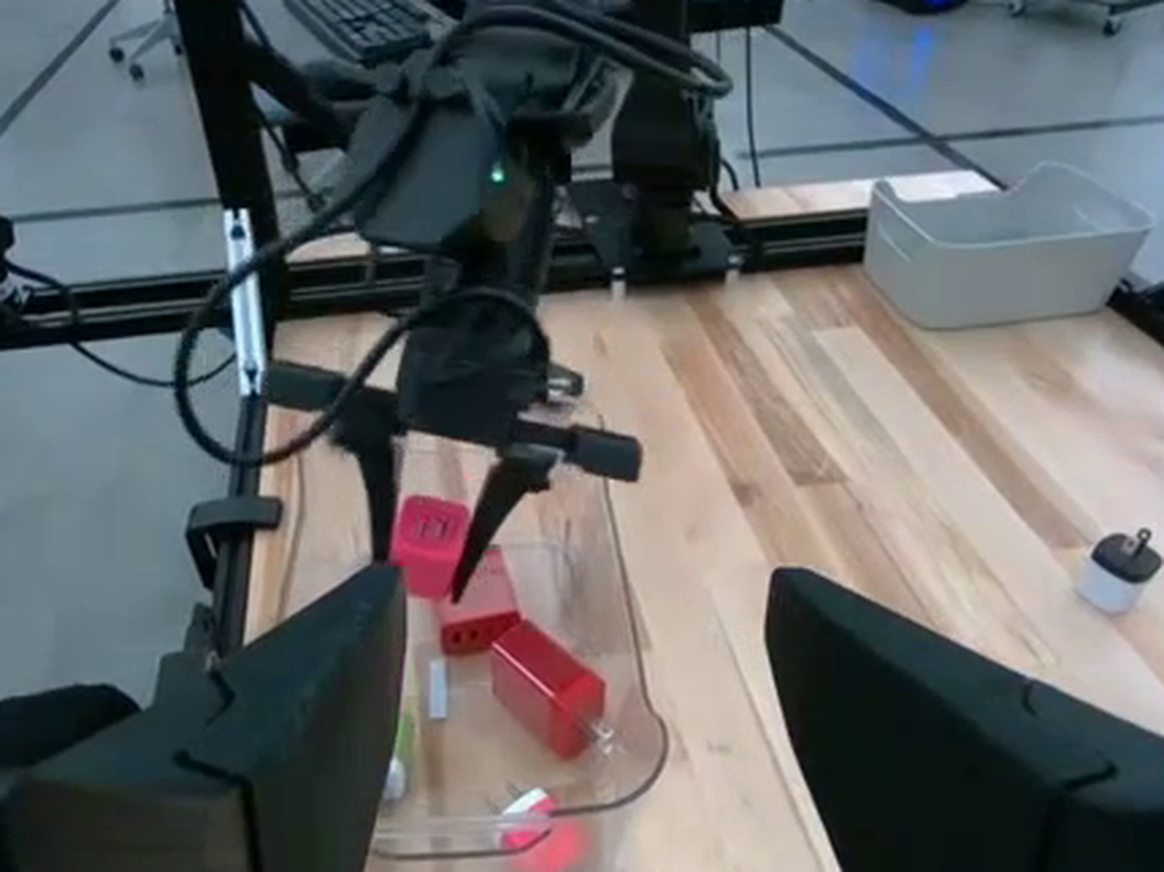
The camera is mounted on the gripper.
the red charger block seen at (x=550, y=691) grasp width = 6 cm
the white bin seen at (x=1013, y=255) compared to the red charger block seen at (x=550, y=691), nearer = The red charger block
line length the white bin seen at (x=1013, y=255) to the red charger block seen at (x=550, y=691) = 55 cm
